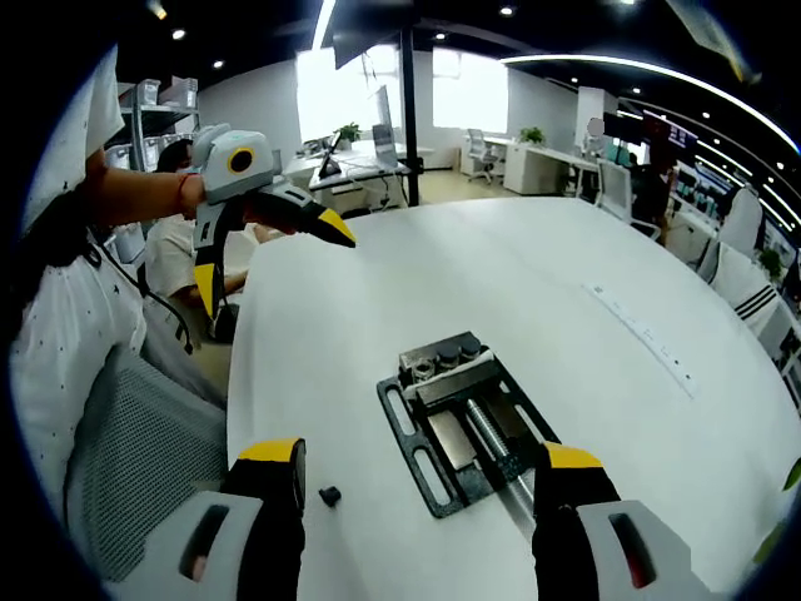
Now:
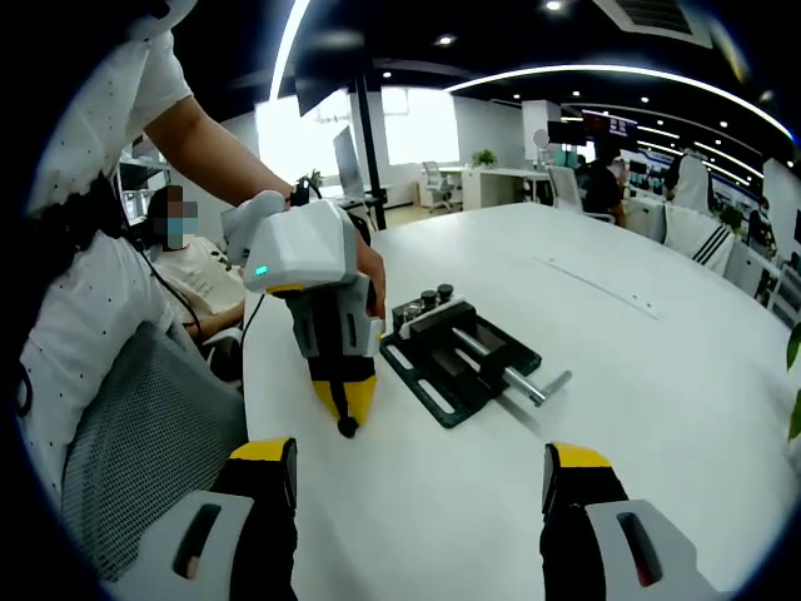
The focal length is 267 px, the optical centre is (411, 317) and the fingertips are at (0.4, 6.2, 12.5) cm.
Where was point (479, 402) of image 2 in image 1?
[478, 496]
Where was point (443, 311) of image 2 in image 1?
[462, 372]
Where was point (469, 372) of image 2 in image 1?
[474, 464]
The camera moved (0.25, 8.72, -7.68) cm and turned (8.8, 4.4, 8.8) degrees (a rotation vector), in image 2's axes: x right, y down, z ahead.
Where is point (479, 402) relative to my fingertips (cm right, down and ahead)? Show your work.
In image 1: (478, 496)
Lens distortion: too large to triangulate
Depth ≈ 23.2 cm
Right of the camera ≈ 6.3 cm
Down from the camera ≈ 7.9 cm
Offset = (right, down, depth) − fingertips = (6.3, 7.9, 23.2) − (0.4, 6.2, 12.5) = (5.9, 1.7, 10.7) cm
Between the fingers? no
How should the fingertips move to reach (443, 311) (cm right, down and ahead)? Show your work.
In image 1: (462, 372)
Lens distortion: small
Without the rotation = (462, 372) rotated by (-8.8, -4.4, -8.8) degrees = (454, 408)
Parallax in y = 408 − 311 = 97 px
Pixels from centre = 408 − 317 = 91 px
Depth = (focal length × move down − pixels from centre × move ahead) ÷ parallax = (267 × 8.72 − 91 × (-7.68)) ÷ 97 = (2328.24 − (-698.88)) ÷ 97 = 3027.12 ÷ 97 = 31.2 cm
Right of the camera = (x − centre x) × depth ÷ focal length = (443 − 411) × 31.2 ÷ 267 = 3.7 cm
Down from the camera = (y − centre y) × depth ÷ focal length = (311 − 317) × 31.2 ÷ 267 = -0.7 cm
Offset = (right, down, depth) − fingertips = (3.7, -0.7, 31.2) − (0.4, 6.2, 12.5) = (3.3, -6.9, 18.7) cm
Between the fingers? no
